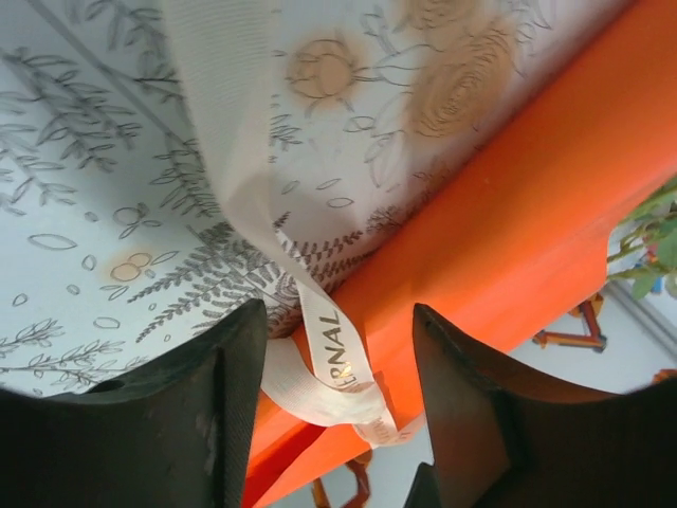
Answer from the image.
If this picture were projected onto a translucent screen, which side would the orange paper seen at (504, 253) be on for someone watching from behind it: left or right?

Left

The printed ribbon seen at (219, 37) lands on which side, left or right, if the image is flipped top-to-bottom?

Left

If this photo were flipped top-to-bottom, on which side of centre would the printed ribbon seen at (219, 37) be: right or left?

Left

